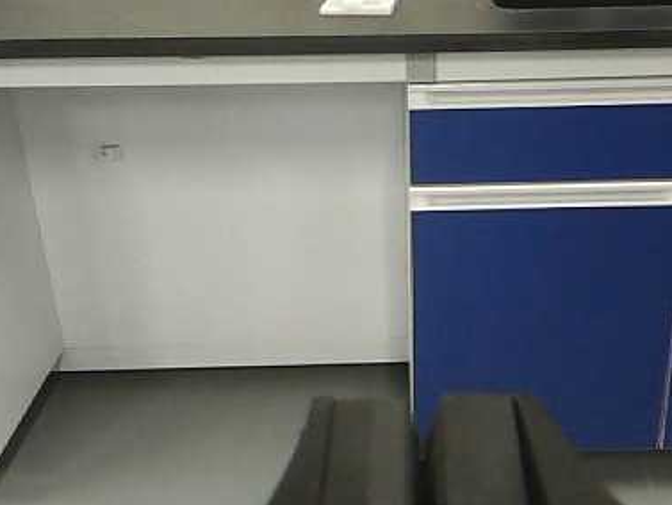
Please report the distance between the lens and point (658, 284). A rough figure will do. 1.2 m
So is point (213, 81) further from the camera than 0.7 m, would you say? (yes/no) yes
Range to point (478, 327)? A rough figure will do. 1.3 m
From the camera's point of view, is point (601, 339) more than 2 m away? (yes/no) no
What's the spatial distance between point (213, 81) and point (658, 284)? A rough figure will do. 0.7 m
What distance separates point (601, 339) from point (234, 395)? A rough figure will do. 0.7 m
